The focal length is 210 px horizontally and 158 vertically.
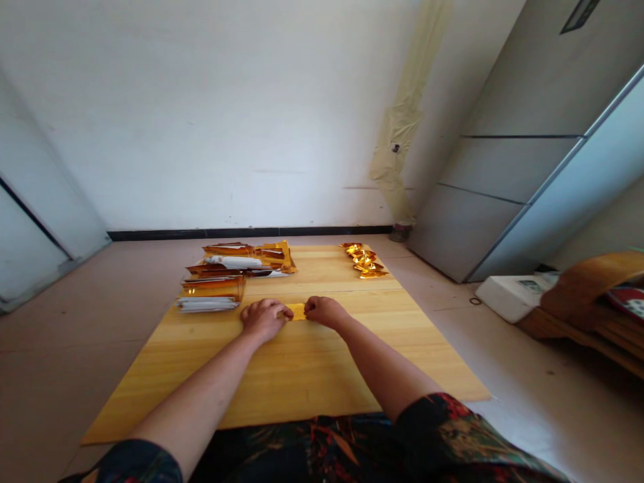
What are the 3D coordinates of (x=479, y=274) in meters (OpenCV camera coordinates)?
(1.050, 0.290, 1.483)

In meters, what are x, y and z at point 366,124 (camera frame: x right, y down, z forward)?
(0.294, -1.038, 1.414)

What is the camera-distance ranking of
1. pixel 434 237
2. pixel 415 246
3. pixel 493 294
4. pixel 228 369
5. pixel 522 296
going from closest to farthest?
pixel 228 369
pixel 522 296
pixel 493 294
pixel 434 237
pixel 415 246

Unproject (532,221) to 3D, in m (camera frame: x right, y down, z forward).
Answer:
(1.115, -0.146, 1.187)

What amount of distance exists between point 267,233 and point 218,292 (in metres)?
1.390

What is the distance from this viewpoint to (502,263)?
1.473m

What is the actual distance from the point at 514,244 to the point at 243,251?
151.5cm

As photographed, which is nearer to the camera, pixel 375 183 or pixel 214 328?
pixel 214 328

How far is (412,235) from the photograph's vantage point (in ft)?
6.404

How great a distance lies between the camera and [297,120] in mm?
1355

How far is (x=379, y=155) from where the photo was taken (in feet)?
5.051

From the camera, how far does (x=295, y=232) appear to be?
198.5cm

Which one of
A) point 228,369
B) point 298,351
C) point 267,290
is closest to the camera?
point 228,369

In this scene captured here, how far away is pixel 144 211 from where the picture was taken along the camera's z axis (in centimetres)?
156.0

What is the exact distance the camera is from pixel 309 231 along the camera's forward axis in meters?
1.996

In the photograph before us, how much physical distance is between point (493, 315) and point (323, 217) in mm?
1361

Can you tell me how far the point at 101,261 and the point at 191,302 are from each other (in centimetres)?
164.9

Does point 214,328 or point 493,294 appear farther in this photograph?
point 493,294

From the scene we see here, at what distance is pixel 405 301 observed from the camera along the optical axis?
0.574 m

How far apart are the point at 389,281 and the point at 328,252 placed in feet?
0.786

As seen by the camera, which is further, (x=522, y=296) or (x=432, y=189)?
(x=432, y=189)

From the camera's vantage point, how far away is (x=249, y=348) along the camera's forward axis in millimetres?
342

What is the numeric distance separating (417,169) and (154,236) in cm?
222.8
